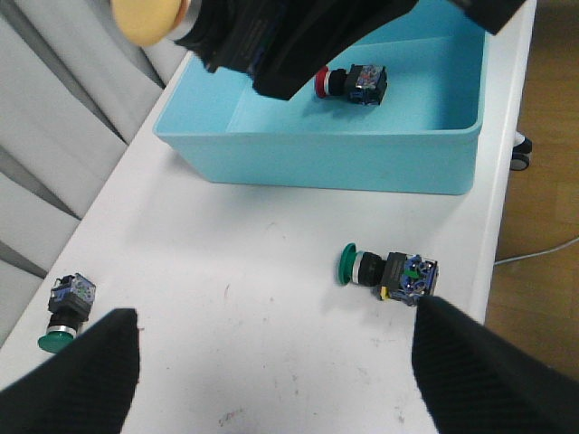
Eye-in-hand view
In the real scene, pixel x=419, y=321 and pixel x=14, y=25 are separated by 0.518 m, point to point.
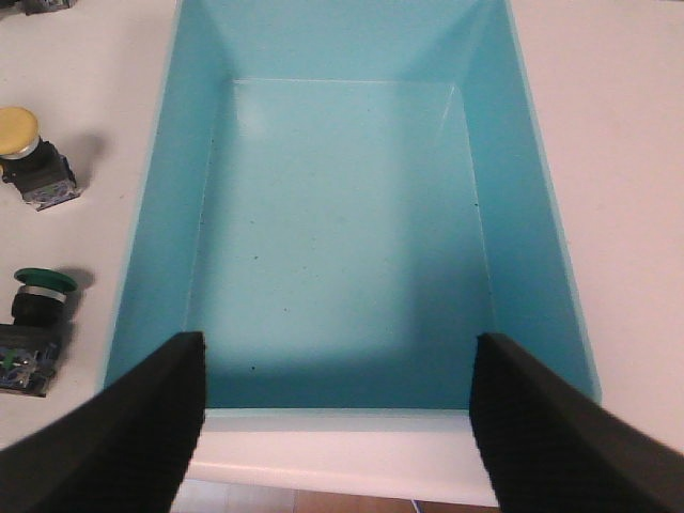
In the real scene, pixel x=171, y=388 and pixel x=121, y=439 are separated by 0.020 m, point to point.
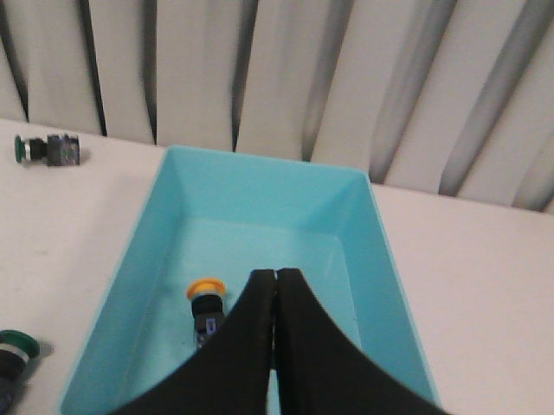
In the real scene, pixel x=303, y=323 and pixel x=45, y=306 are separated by 0.405 m, point to point.
